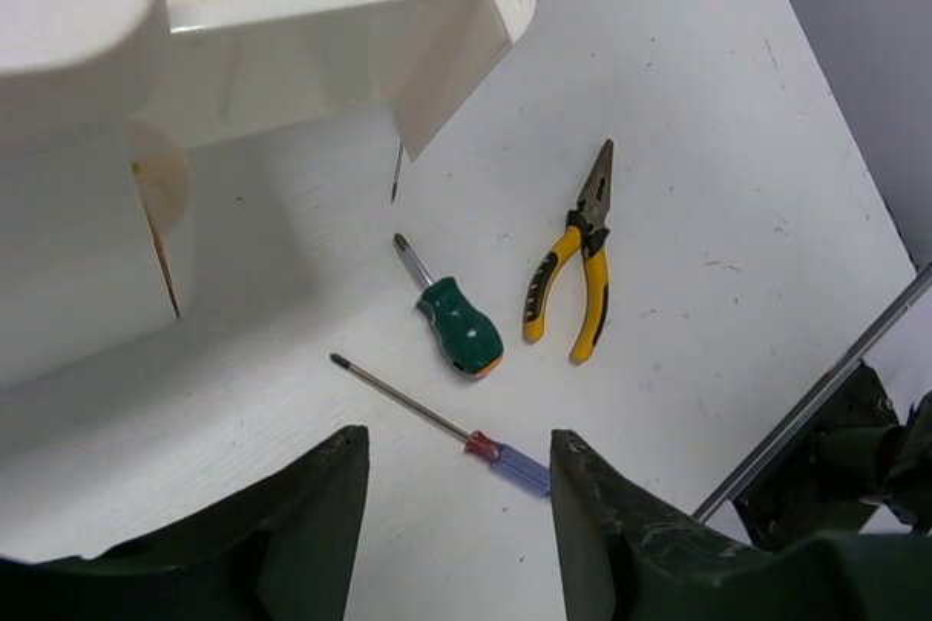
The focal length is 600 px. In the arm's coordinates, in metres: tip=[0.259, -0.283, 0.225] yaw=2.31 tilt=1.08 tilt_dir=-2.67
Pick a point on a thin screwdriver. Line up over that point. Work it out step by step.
Thin screwdriver: at (509, 460)
Spot straight below the gripper: (306, 448)
Gap right in the image: about 0.122 m
Gap up in the image: about -0.007 m
Image right, in the arm's axes = (cos(yaw), sin(yaw)) = (cos(2.31), sin(2.31)) = (-0.674, 0.739)
Image up, in the arm's axes = (-sin(yaw), cos(yaw)) = (-0.739, -0.674)
Move = gap right * image right + gap up * image up = 0.122 * (-0.674, 0.739) + (-0.007) * (-0.739, -0.674) = (-0.077, 0.095) m
Target = tip + move = (0.259, -0.283) + (-0.077, 0.095) = (0.182, -0.188) m
Length of the move = sqrt((-0.077)^2 + 0.095^2) = 0.122 m
Lined up to begin with (within 0.02 m)? 0.122 >= 0.02, so no
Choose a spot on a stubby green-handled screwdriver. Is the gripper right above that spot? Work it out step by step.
Stubby green-handled screwdriver: at (471, 345)
Spot straight below the gripper: (306, 448)
Gap right in the image: about 0.086 m
Gap up in the image: about 0.060 m
Image right, in the arm's axes = (cos(yaw), sin(yaw)) = (cos(2.31), sin(2.31)) = (-0.674, 0.739)
Image up, in the arm's axes = (-sin(yaw), cos(yaw)) = (-0.739, -0.674)
Move = gap right * image right + gap up * image up = 0.086 * (-0.674, 0.739) + 0.060 * (-0.739, -0.674) = (-0.102, 0.023) m
Target = tip + move = (0.259, -0.283) + (-0.102, 0.023) = (0.157, -0.260) m
Length of the move = sqrt((-0.102)^2 + 0.023^2) = 0.105 m
Lined up (within 0.02 m)? 0.105 >= 0.02, so no
